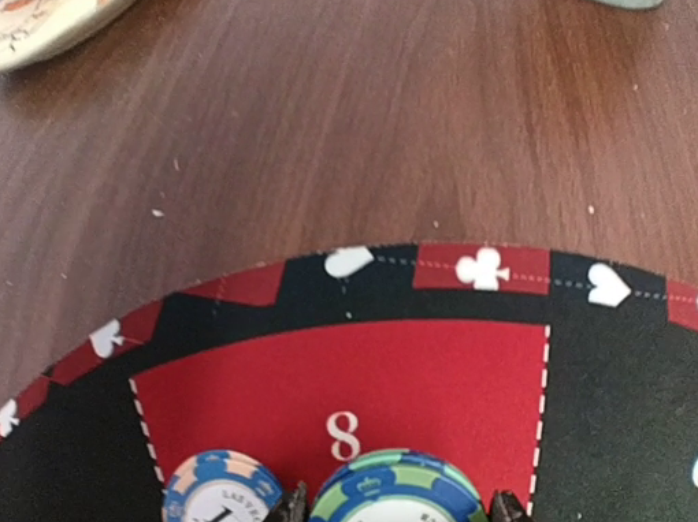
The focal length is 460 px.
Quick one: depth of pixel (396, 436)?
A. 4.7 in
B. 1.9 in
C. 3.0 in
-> A
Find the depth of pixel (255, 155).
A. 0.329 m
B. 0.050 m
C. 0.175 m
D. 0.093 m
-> C
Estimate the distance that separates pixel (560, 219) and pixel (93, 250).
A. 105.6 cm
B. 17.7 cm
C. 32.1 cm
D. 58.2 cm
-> B
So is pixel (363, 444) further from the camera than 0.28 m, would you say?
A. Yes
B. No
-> B
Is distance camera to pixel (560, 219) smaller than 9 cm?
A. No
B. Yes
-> A
